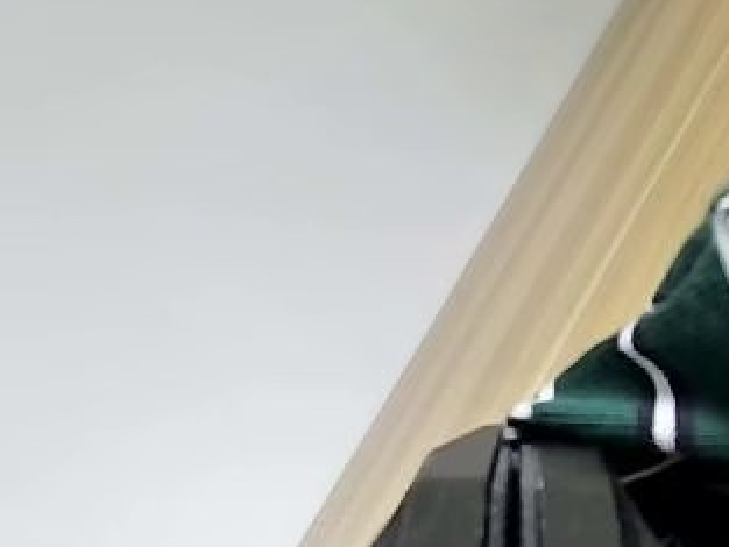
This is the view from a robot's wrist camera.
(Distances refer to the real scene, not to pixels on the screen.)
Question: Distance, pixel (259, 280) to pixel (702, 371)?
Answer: 56.0 cm

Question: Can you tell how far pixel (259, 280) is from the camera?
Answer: 61.3 cm

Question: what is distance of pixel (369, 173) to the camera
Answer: 64.3 cm

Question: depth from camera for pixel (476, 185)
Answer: 65.9 cm

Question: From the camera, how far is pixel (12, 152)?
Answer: 57.3 cm

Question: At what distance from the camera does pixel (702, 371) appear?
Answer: 6.6 cm

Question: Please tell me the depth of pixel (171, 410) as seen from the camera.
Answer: 58.5 cm

